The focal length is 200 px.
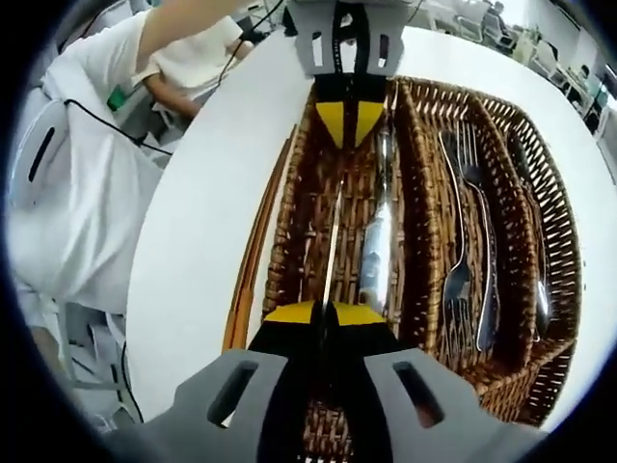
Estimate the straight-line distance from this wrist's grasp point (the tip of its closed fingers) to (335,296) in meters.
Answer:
0.008

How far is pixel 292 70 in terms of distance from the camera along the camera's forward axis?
38.5cm

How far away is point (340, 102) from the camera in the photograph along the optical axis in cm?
14.7

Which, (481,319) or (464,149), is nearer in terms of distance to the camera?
(481,319)

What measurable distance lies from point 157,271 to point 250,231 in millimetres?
144

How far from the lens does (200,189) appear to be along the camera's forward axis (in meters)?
0.236

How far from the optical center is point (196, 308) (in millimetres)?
155

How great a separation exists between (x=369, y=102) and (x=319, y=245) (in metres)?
0.123

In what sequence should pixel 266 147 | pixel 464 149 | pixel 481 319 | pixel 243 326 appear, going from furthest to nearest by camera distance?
pixel 266 147 → pixel 464 149 → pixel 243 326 → pixel 481 319

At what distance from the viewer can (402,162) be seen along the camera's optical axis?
0.570 feet

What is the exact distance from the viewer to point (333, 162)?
19.3cm

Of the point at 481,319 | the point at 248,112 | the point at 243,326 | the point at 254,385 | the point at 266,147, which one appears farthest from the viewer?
the point at 248,112

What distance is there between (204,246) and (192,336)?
0.094m

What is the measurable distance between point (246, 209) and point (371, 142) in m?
0.145

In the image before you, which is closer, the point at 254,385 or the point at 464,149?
the point at 254,385

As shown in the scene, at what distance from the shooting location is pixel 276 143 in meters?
0.242

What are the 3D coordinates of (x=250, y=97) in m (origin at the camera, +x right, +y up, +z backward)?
(-0.142, 0.247, -0.351)

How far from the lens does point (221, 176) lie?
0.780ft

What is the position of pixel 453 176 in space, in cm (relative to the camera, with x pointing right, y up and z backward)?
(12.9, 4.1, -16.4)

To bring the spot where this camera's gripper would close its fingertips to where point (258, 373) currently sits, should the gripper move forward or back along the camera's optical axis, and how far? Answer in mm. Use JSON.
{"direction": "back", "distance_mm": 80}

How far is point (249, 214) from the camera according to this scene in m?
0.195

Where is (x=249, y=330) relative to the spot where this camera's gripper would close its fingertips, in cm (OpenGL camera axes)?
(-6.7, -3.3, -1.0)

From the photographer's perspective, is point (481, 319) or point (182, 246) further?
point (182, 246)

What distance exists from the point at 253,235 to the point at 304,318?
0.362 feet

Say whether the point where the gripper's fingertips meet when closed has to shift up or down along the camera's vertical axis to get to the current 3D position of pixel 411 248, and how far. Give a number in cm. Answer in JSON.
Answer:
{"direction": "up", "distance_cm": 3.3}

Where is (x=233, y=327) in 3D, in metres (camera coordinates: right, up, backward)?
(-0.071, -0.090, -0.141)

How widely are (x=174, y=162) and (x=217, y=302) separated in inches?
11.39
